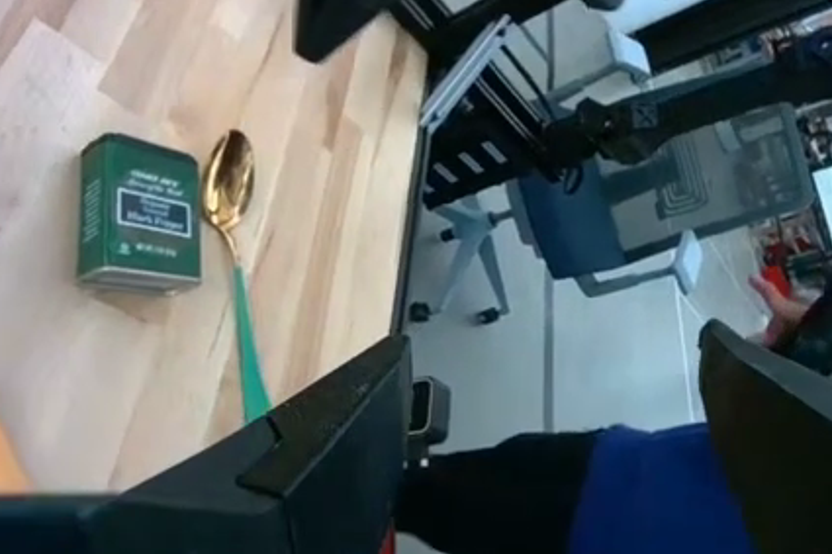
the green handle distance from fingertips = 0.359 m
